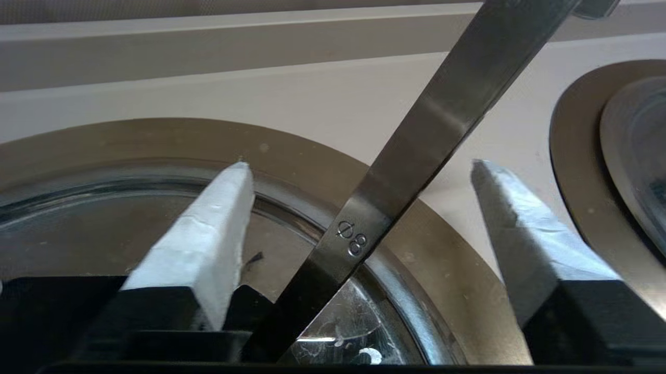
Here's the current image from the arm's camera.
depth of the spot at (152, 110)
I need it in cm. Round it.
Depth: 20 cm.
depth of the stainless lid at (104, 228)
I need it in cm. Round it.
Depth: 14 cm.
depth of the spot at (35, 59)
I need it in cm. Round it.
Depth: 18 cm.
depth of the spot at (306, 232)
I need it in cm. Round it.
Depth: 14 cm.
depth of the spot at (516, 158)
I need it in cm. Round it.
Depth: 19 cm.
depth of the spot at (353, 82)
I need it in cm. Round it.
Depth: 22 cm.
